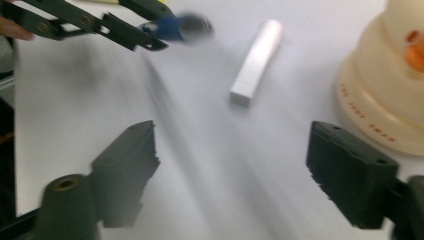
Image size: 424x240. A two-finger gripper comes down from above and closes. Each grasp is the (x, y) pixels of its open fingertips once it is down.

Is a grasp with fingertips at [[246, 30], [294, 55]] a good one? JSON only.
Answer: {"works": true}

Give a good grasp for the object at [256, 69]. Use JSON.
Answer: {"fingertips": [[234, 60], [278, 73]]}

